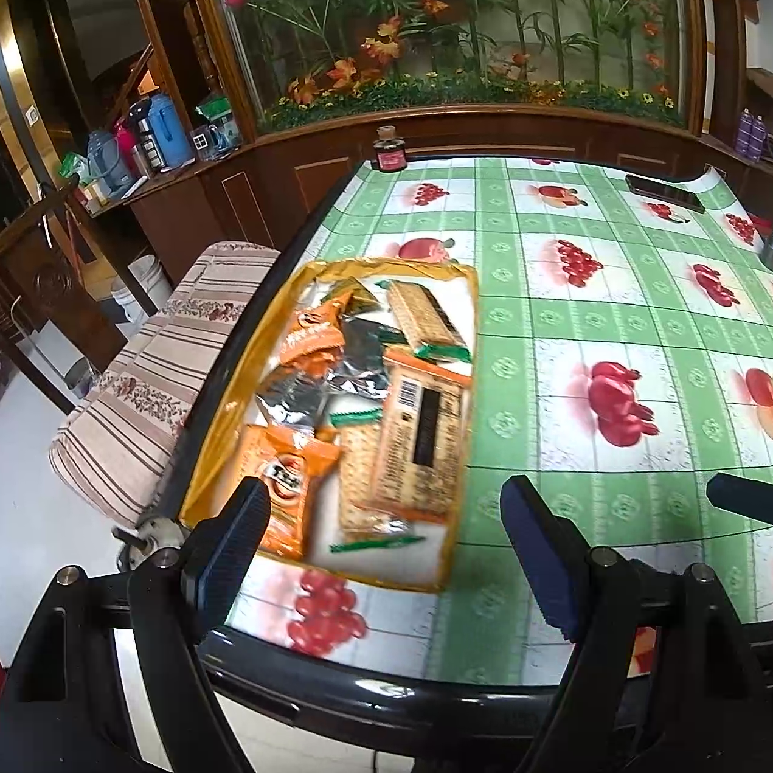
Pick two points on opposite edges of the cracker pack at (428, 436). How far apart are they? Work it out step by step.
True span ≈ 5.6 cm
Edge pixels: (381, 429), (462, 442)
Apparent span = √((462 - 381)² + (442 - 429)²) = 82 px
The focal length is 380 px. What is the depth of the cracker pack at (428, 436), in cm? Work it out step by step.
Distance from the camera = focal length · true span / apparent span = 380 · 5.6 / 82 = 26.0 cm
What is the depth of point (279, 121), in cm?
115.3
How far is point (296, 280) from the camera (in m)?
0.370
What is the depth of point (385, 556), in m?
0.227
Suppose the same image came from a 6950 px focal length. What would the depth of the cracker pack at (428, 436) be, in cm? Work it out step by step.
Distance from the camera = focal length · true span / apparent span = 6950 · 5.6 / 82 = 474.6 cm
